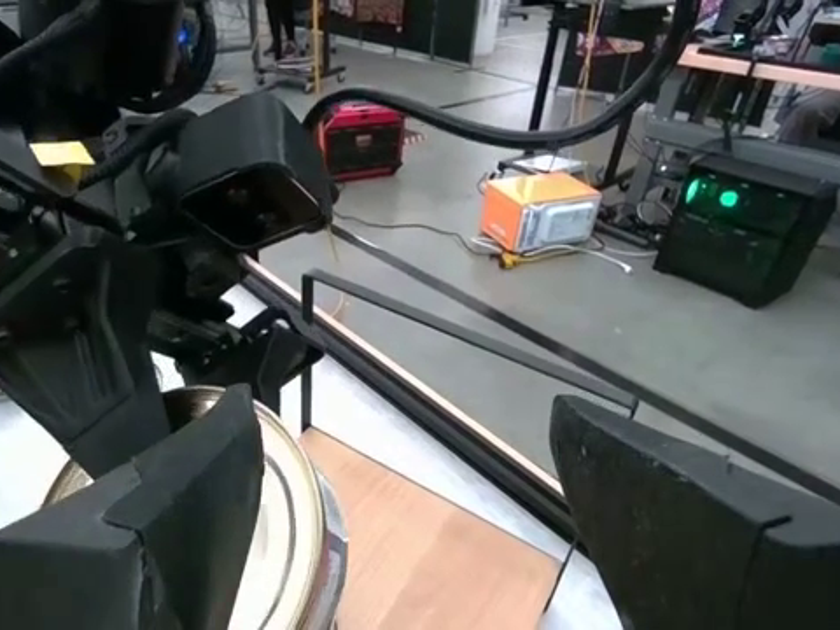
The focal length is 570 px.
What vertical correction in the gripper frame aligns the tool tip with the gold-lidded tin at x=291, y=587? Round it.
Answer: Shift 7cm down.
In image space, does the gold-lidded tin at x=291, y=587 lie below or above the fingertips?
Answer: In the image, the gold-lidded tin at x=291, y=587 is below the fingertips.
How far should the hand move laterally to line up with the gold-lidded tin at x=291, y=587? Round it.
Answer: Just about 3cm to the left.
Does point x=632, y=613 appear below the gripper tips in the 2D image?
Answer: Yes.
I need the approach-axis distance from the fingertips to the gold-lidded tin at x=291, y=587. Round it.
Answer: Still 2cm.
